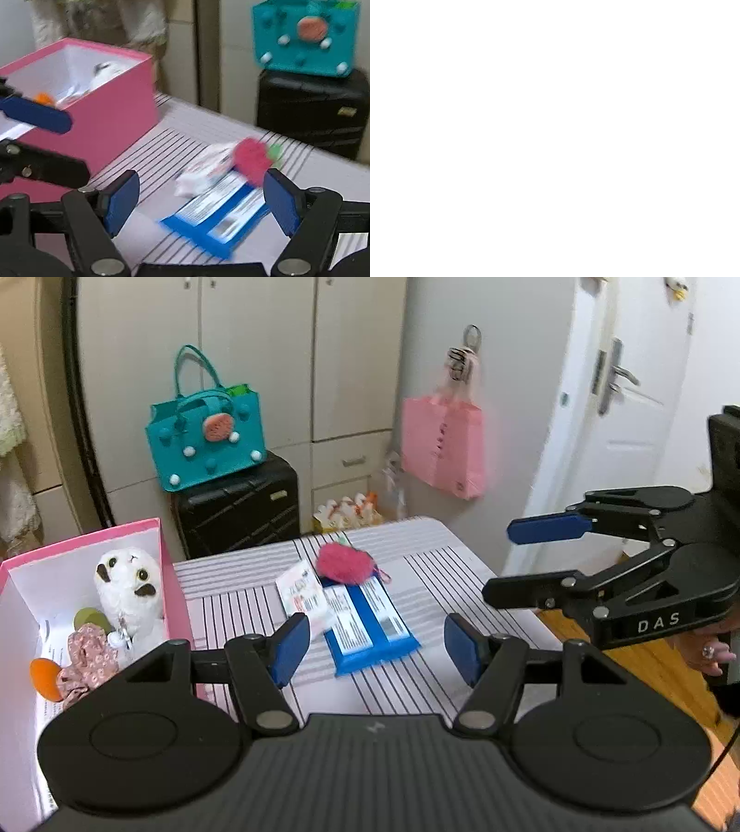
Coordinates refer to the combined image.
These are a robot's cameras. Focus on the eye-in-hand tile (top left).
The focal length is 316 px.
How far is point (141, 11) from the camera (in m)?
1.27
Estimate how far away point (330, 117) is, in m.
0.86
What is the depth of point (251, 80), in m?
1.18
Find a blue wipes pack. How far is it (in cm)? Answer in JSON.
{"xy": [218, 218], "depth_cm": 30.3}
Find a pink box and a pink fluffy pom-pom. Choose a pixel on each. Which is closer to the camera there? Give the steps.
Pink box: pixel (117, 117), depth ≈ 39.2 cm
Pink fluffy pom-pom: pixel (250, 155), depth ≈ 34.2 cm
Compare the depths: 34.2 < 39.2
Closer: pink fluffy pom-pom
